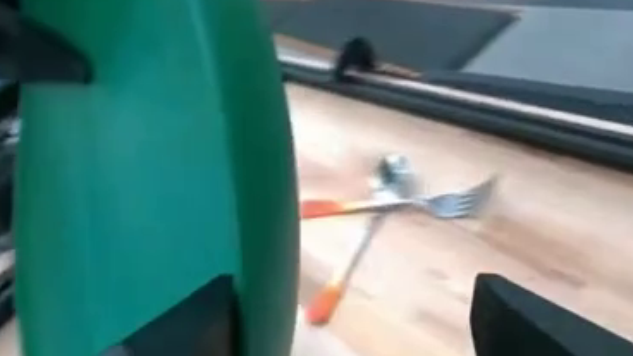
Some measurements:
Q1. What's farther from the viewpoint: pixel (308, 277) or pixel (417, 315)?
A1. pixel (308, 277)

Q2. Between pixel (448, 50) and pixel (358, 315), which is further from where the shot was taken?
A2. pixel (448, 50)

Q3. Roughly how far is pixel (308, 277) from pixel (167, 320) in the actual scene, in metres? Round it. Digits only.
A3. 0.38

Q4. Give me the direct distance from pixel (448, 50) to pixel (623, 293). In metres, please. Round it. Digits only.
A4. 1.83

